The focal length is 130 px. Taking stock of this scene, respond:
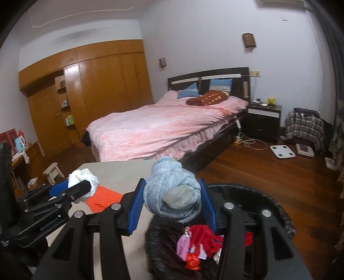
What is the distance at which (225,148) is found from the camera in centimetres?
151.0

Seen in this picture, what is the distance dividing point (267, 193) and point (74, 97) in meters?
3.75

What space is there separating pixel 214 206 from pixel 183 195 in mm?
27

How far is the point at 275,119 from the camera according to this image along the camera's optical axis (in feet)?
4.15

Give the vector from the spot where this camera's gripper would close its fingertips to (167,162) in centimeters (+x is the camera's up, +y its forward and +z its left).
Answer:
(2.1, 0.5, 0.6)

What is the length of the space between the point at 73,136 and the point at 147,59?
2997mm

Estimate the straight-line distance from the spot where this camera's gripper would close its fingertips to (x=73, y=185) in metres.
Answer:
0.14

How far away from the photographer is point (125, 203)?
84mm

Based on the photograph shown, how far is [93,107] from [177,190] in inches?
134.53

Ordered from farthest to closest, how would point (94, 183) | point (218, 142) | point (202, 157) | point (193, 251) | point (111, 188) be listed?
point (218, 142), point (202, 157), point (111, 188), point (193, 251), point (94, 183)

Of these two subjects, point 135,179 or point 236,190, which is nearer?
point 236,190

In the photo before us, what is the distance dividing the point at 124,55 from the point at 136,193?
3929 mm

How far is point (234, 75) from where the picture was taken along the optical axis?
1.72 meters

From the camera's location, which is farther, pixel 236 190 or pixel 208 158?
pixel 208 158

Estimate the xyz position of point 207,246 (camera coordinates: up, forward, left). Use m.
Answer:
(-0.297, 0.301, -0.105)

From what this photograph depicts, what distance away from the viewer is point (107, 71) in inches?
105.98

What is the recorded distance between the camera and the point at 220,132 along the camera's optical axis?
4.540 ft

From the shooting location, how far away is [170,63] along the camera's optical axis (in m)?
2.73

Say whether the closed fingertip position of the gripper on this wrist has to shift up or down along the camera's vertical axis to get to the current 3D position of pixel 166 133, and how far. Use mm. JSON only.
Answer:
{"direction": "up", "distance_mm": 134}

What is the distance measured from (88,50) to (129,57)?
1.22 metres

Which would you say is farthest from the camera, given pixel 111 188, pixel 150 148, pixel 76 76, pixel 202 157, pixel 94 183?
pixel 76 76

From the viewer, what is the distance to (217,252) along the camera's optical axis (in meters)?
0.26

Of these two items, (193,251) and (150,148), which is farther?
(150,148)

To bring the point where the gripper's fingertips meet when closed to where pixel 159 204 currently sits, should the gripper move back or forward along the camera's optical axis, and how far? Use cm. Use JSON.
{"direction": "back", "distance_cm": 3.0}

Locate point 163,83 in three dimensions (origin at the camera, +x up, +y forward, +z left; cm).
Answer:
(164.7, 318.7, 20.7)

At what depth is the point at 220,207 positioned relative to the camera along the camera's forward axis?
76 mm

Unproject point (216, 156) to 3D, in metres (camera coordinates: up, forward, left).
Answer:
(-0.102, 1.401, -0.489)
